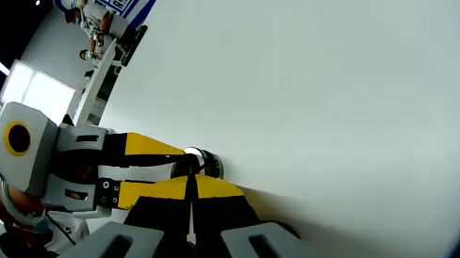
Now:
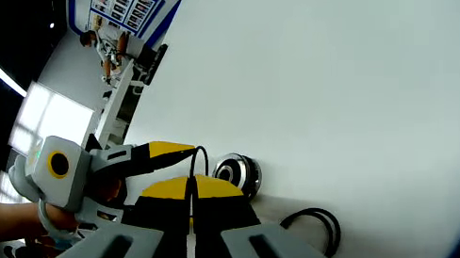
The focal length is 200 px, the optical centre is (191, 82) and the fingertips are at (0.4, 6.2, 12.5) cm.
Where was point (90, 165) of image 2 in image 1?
[56, 143]
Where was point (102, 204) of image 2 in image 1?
[70, 181]
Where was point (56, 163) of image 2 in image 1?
[14, 137]
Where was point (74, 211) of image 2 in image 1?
[39, 195]
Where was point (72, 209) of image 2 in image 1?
[35, 193]
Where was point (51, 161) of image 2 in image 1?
[9, 134]
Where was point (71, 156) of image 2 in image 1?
[33, 129]
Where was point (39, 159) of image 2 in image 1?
out of view
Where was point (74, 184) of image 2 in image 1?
[37, 163]
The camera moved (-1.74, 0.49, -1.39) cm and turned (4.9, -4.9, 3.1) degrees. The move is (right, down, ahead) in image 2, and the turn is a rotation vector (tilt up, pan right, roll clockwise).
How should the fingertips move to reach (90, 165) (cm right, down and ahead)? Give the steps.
Same point in image 1: (56, 143)
Lens distortion: too large to triangulate
Estimated depth: about 19.1 cm
Right of the camera: about -11.3 cm
Down from the camera: about 9.4 cm
From the fingertips = (right, down, depth) - fingertips = (-11.3, 9.4, 19.1) - (0.4, 6.2, 12.5) = (-11.7, 3.2, 6.6) cm
Is that point where the fingertips would close? no
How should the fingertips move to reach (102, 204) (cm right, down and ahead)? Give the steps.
Same point in image 1: (70, 181)
Lens distortion: too large to triangulate
Estimated depth: about 16.1 cm
Right of the camera: about -9.1 cm
Down from the camera: about 12.6 cm
From the fingertips = (right, down, depth) - fingertips = (-9.1, 12.6, 16.1) - (0.4, 6.2, 12.5) = (-9.5, 6.4, 3.6) cm
Is that point where the fingertips would close? no
